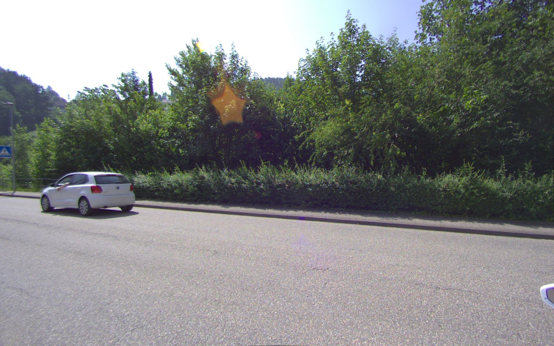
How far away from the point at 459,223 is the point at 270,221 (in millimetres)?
4836

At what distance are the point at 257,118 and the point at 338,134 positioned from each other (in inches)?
160

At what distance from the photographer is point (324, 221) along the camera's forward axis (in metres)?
7.94

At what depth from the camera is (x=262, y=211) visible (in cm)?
947

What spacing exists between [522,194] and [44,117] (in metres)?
29.1

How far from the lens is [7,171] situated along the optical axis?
2396 centimetres

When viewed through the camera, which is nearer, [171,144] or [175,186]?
[175,186]

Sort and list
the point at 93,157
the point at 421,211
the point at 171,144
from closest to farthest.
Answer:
the point at 421,211
the point at 171,144
the point at 93,157

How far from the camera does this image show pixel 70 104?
20.2 m

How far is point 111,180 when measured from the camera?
9.25 metres

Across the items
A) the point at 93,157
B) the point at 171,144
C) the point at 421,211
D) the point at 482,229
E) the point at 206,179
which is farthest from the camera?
the point at 93,157

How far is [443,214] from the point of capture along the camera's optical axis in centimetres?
824

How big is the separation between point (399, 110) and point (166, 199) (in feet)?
33.4

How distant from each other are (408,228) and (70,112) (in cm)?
2217

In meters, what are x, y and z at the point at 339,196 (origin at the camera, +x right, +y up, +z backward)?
(2.08, -0.70, -9.77)

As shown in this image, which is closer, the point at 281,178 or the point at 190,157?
the point at 281,178

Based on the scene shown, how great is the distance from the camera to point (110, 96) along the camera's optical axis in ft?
60.2

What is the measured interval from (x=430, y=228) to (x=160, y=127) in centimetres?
1684

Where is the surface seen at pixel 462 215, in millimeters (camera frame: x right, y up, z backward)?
(5257, -1113, -8143)

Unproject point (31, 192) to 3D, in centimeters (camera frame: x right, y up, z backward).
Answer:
(-1441, -97, -1652)

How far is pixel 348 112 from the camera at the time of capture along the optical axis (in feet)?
37.7

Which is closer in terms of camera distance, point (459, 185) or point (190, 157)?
point (459, 185)

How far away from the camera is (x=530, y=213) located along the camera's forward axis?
7.66 metres
